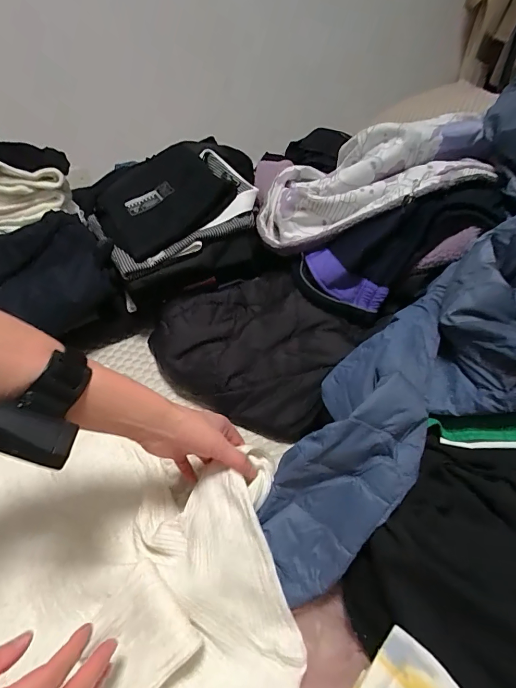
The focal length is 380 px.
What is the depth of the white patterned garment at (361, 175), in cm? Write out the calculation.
Opposite edges: (255, 221), (481, 135)
Real size ≈ 37.9 cm
Apparent size = √((481 − 255)² + (221 − 135)²) = 242 px
Depth = focal length × real size / apparent size = 380 × 37.9 / 242 = 59.5 cm
